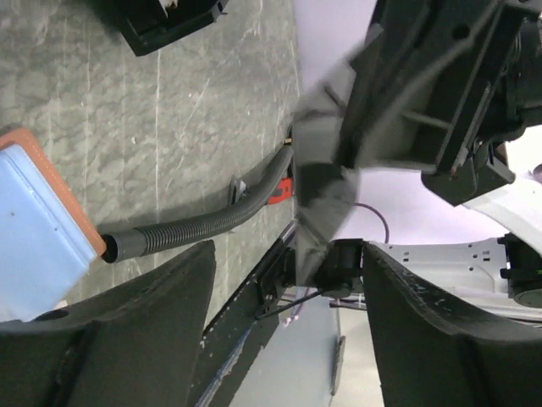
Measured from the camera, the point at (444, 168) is 18 cm away.
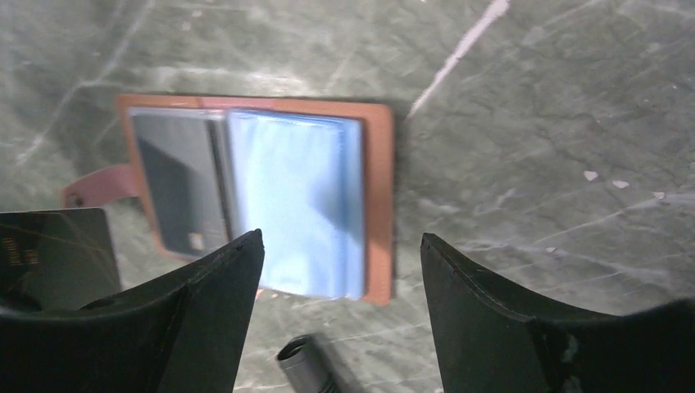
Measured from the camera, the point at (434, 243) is 13 cm away.
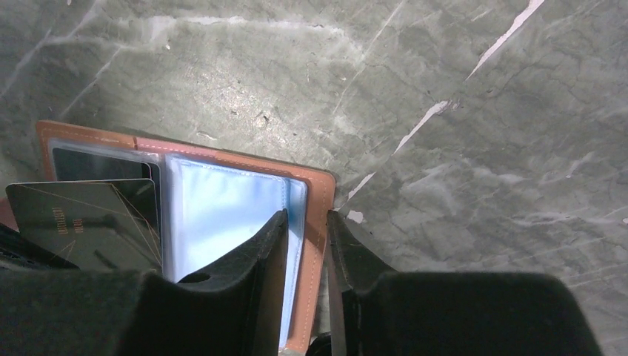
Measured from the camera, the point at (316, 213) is 15 cm away.
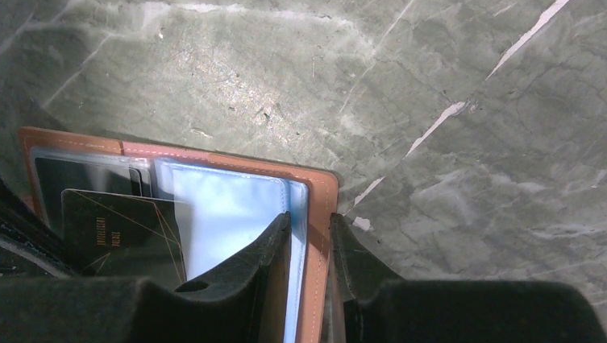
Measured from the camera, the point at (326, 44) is 13 cm away.
